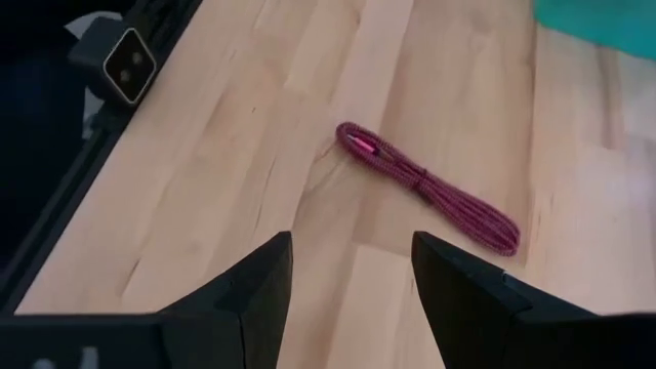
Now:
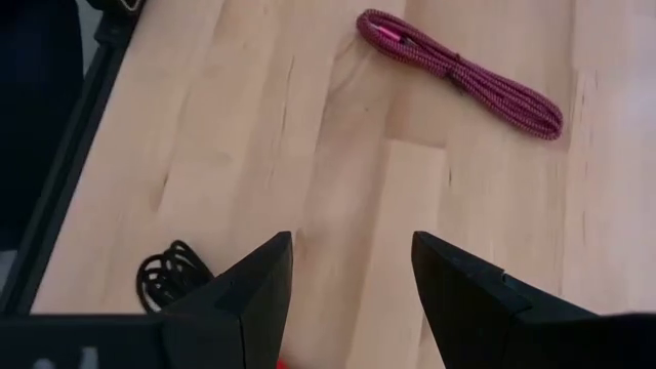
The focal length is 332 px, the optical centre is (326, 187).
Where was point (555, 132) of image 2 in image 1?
[511, 249]
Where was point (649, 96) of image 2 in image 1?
[597, 222]
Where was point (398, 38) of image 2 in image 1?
[372, 149]
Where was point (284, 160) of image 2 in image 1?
hidden
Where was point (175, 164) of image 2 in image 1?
[147, 249]
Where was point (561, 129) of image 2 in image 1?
[517, 247]
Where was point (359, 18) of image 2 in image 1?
[338, 128]
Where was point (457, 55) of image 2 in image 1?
[425, 171]
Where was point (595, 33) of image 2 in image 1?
[549, 159]
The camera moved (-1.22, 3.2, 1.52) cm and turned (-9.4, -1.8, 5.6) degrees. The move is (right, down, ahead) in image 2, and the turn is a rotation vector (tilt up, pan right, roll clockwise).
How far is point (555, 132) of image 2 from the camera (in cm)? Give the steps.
Match in image 1: (511, 249)
Lens distortion: small
Corrected for the turn = (511, 249) rotated by (9.4, 1.8, -5.6) degrees = (525, 176)
Disparity in y = 176 - 132 = 44 px
Pixels from centre = 176 - 187 = -11 px
Depth = (focal length * move down - pixels from centre * move ahead) / disparity = (332 * 3.2 - (-11) * 1.52) / 44 = (1062.4 - (-16.72)) / 44 = 1079.12 / 44 = 24.5 cm
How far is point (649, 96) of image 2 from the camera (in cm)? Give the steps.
Match in image 1: (597, 222)
Lens distortion: small
Corrected for the turn = (597, 222) rotated by (9.4, 1.8, -5.6) degrees = (615, 140)
Disparity in y = 140 - 96 = 44 px
Pixels from centre = 140 - 187 = -47 px
Depth = (focal length * move down - pixels from centre * move ahead) / disparity = (332 * 3.2 - (-47) * 1.52) / 44 = (1062.4 - (-71.44)) / 44 = 1133.84 / 44 = 25.8 cm
